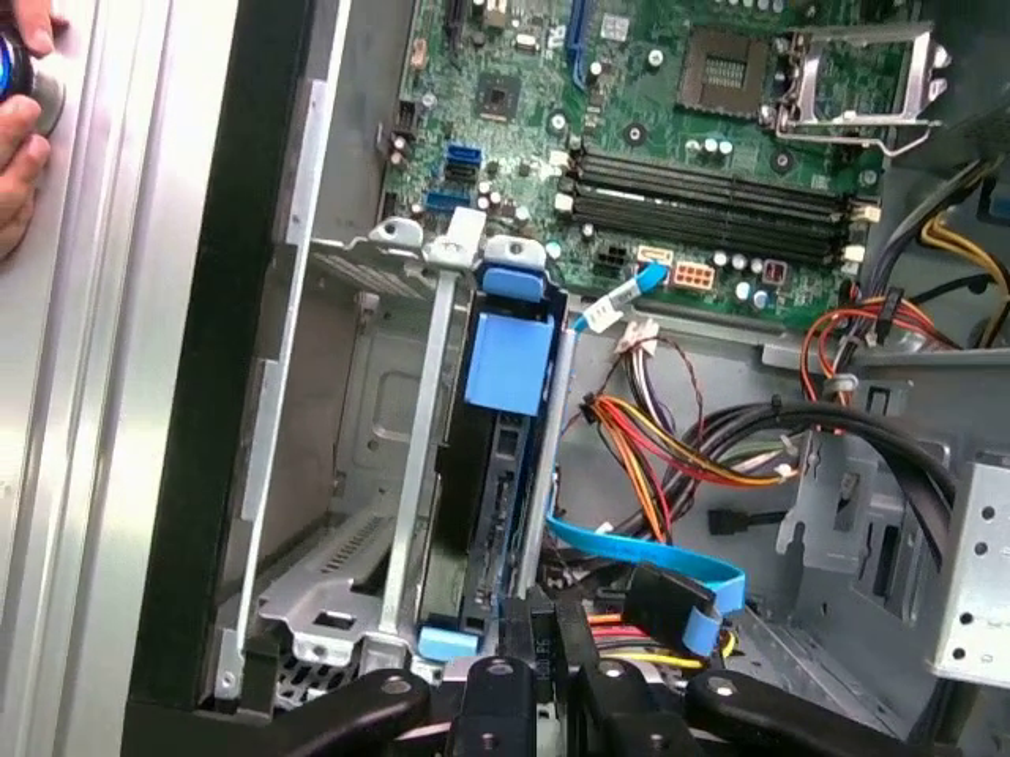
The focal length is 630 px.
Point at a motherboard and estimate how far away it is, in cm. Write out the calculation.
Pixel: (605, 125)
Opposite edges: (400, 102), (883, 169)
Span in pixels = √((883 - 400)² + (169 - 102)²) = 488 px
Real span ≈ 24.4 cm
Distance = focal length · real span / span in pixels = 630 · 24.4 / 488 = 31.5 cm
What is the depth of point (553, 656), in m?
0.138
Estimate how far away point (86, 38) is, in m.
0.335
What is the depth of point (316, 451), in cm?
28.5
